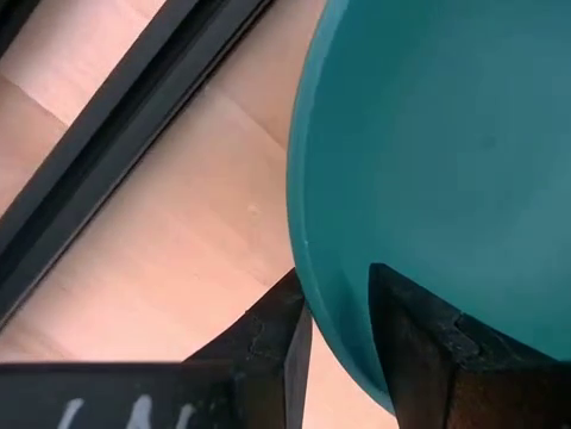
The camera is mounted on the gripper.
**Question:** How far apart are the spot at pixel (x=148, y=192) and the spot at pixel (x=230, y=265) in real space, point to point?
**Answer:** 0.043 metres.

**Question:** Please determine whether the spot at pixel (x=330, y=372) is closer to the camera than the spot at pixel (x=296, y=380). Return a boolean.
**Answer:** False

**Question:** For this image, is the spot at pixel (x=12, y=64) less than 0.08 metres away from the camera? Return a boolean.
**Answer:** False

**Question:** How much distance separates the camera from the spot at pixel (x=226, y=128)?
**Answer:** 0.143 metres.

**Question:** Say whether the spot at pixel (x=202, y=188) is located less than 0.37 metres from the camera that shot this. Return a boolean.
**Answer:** True

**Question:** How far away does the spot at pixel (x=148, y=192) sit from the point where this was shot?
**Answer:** 0.151 metres.

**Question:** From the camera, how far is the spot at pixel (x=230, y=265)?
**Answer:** 0.160 metres.

